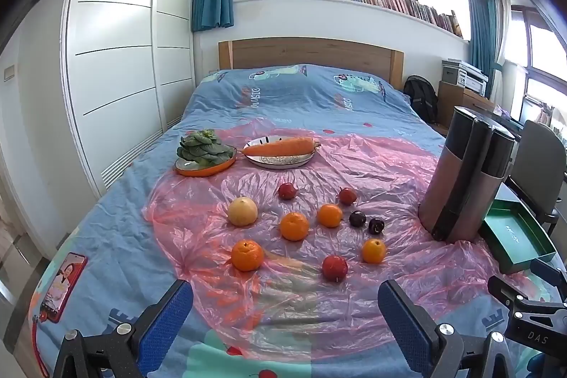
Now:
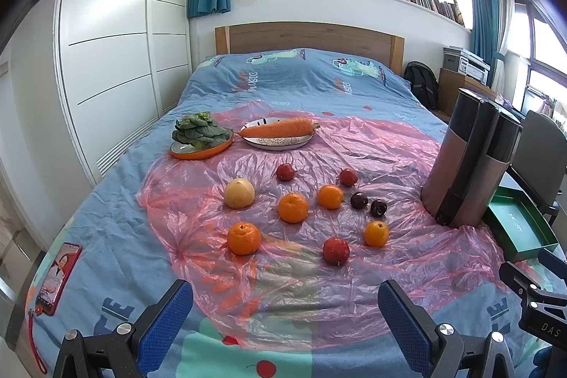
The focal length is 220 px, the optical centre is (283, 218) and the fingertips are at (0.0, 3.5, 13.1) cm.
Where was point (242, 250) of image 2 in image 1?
[246, 267]
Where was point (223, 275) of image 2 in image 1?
[228, 289]
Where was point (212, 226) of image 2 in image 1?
[216, 242]
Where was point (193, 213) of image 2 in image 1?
[198, 230]
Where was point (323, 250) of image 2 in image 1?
[323, 267]
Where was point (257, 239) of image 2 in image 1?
[260, 256]
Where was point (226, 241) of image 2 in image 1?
[230, 257]
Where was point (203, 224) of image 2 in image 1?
[209, 241]
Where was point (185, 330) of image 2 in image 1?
[191, 341]
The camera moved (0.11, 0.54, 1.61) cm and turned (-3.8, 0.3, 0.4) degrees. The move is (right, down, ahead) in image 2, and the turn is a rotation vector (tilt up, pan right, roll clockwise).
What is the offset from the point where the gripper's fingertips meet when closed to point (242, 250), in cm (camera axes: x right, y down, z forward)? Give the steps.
In image 1: (246, 267)
Lens distortion: small
Corrected for the turn = (246, 267) rotated by (3.8, -0.3, -0.4) degrees = (246, 252)
Parallax in x = 246 - 242 = 4 px, too small to triangulate
Depth by eye ≈ 27.8 cm
Right of the camera ≈ -5.2 cm
Down from the camera ≈ 4.2 cm
Offset = (right, down, depth) - fingertips = (-5.2, 4.2, 27.8) - (0.0, 3.5, 13.1) = (-5.2, 0.7, 14.7) cm
If I closed now, would that point be between the fingertips? no
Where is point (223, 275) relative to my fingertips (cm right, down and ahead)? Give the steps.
In image 1: (228, 289)
Lens distortion: small
Corrected for the turn = (228, 289) rotated by (3.8, -0.3, -0.4) degrees = (228, 274)
Parallax in x = 228 - 223 = 5 px, too small to triangulate
Depth by eye ≈ 25.7 cm
Right of the camera ≈ -7.3 cm
Down from the camera ≈ 7.0 cm
Offset = (right, down, depth) - fingertips = (-7.3, 7.0, 25.7) - (0.0, 3.5, 13.1) = (-7.3, 3.5, 12.6) cm
If I closed now, would that point be between the fingertips? no
